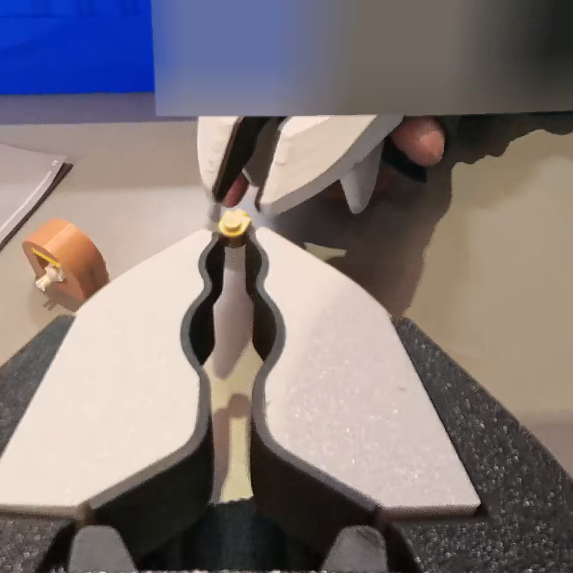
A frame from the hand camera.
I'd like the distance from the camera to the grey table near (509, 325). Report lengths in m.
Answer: 0.235 metres
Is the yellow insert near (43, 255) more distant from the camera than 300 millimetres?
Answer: no
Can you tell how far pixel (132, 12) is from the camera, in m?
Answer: 0.265 metres
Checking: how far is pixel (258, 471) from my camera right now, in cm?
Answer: 7.5 centimetres
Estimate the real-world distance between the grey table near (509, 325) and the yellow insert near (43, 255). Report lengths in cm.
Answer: 20.6 centimetres
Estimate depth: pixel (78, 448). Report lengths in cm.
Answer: 6.7 centimetres
